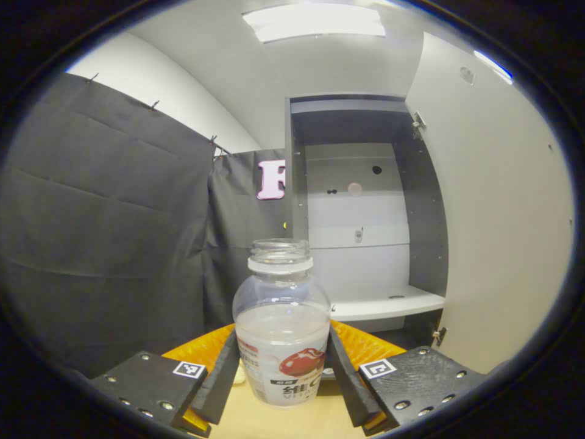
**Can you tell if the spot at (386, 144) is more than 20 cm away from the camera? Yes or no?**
yes

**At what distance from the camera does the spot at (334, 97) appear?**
around 35.5 cm

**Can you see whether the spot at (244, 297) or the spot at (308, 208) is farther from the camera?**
the spot at (308, 208)

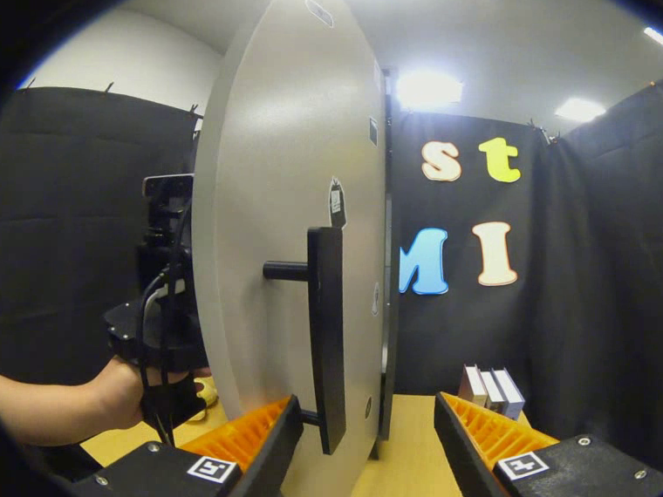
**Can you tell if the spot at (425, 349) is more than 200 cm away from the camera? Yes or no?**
no

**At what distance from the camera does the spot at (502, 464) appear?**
around 5.1 cm

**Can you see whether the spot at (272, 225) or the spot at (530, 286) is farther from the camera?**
the spot at (530, 286)

